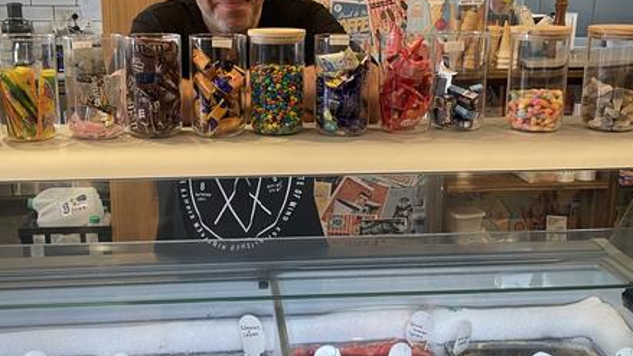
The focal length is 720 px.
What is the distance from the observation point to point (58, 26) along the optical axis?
479 centimetres

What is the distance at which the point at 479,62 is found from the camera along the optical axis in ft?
4.22

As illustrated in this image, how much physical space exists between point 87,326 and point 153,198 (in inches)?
10.9

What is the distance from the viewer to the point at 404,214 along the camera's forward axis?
51.2 inches

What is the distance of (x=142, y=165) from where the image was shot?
1078mm

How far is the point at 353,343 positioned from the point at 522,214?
39 cm

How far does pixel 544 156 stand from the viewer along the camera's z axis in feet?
3.83

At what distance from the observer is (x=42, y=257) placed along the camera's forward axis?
1.13 metres

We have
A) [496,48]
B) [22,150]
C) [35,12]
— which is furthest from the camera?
[35,12]

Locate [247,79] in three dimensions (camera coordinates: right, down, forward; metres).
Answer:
(-0.12, -0.16, 1.21)

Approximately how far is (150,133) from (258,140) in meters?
0.18

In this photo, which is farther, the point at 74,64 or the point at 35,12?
the point at 35,12

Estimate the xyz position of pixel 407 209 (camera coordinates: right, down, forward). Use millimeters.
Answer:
(158, 55, 1282)

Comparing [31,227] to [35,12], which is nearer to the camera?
[31,227]

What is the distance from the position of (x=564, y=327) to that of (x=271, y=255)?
555 millimetres

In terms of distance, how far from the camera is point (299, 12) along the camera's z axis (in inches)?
78.1

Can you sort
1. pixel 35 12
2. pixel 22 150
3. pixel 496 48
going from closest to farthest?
pixel 22 150, pixel 496 48, pixel 35 12

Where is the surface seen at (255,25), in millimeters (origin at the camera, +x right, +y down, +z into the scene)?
(-154, -388, 1827)

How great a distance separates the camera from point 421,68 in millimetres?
1230

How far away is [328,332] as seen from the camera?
49.5 inches

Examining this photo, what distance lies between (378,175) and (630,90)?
20.5 inches

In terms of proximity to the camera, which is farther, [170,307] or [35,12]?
[35,12]

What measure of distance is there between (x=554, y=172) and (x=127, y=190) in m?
0.66
